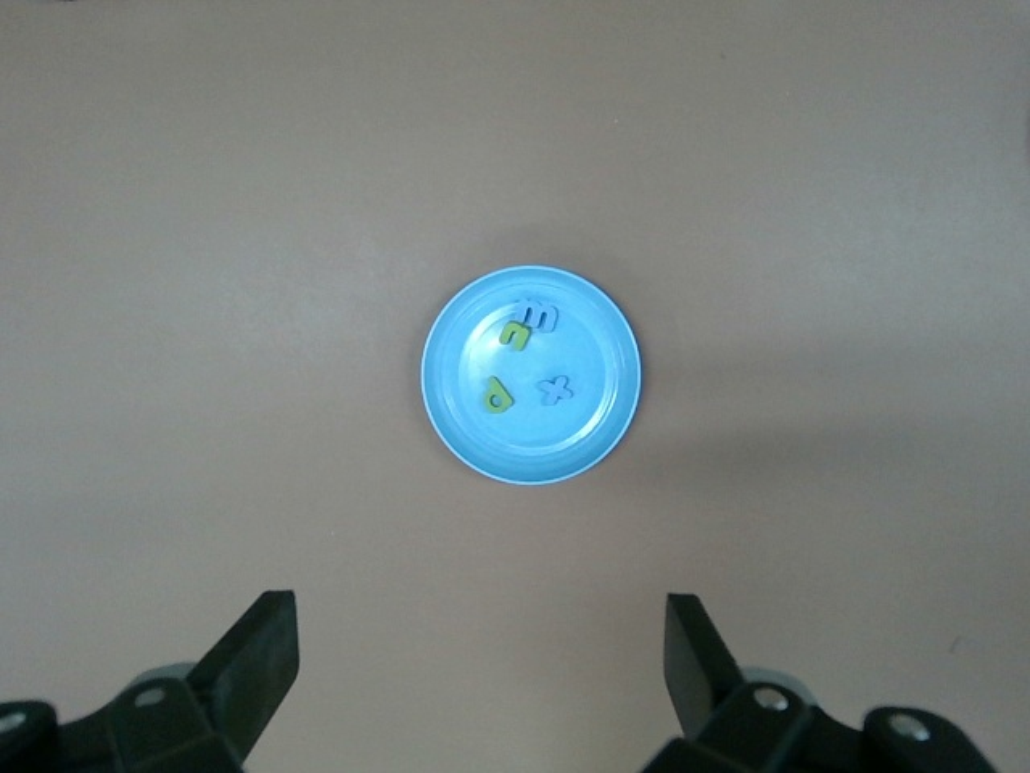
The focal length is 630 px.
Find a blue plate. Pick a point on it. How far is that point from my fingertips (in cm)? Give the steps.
Where the fingertips would meet: pixel (481, 629), depth ≈ 16.4 cm
Blue plate: pixel (556, 450), depth ≈ 58.9 cm
Ahead = object depth - fingertip depth = 58.9 - 16.4 = 42.5 cm
Right of the fingertips ≈ 4.4 cm
Down from the fingertips ≈ -0.9 cm
Straight-line distance = √(ahead² + right² + down²) = √(42.5² + 4.4² + (-0.9)²) = 42.7 cm
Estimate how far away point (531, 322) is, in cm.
58.3
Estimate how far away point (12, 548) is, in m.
0.630
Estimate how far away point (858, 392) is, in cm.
58.5
